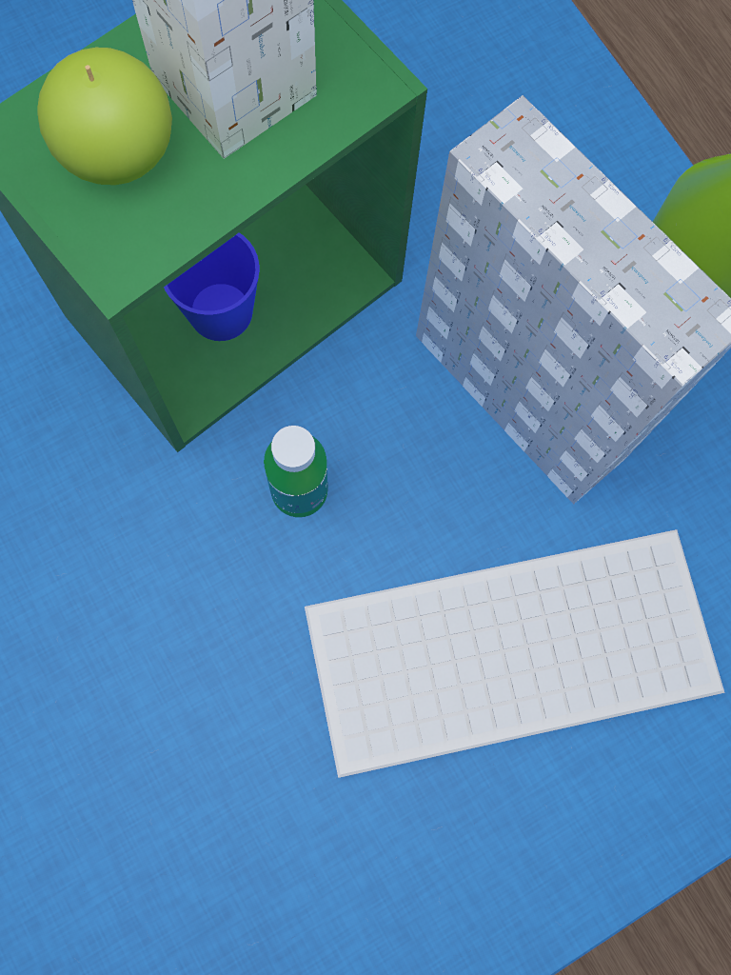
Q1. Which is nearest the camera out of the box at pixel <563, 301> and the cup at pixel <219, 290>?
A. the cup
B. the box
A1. B. the box

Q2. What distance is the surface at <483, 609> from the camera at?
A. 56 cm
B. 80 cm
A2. B. 80 cm

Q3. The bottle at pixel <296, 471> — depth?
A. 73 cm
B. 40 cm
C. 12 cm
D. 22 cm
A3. A. 73 cm

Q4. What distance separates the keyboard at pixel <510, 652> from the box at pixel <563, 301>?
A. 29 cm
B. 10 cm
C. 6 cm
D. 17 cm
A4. A. 29 cm

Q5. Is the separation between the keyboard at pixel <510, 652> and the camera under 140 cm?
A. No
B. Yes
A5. B. Yes

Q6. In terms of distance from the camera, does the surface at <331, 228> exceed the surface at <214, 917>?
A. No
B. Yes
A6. B. Yes

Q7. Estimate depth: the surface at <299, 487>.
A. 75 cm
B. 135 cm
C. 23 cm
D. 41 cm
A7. A. 75 cm

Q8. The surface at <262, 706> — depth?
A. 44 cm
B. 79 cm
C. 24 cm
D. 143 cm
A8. B. 79 cm

